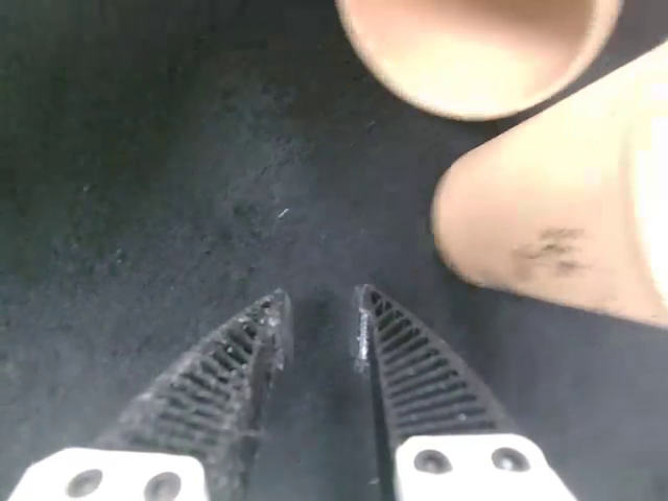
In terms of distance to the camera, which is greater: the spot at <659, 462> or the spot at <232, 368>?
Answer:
The spot at <659, 462> is the farther one.
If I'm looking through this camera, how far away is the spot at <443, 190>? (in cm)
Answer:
Maybe 17.1 cm.
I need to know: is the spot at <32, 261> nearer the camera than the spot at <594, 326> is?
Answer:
yep
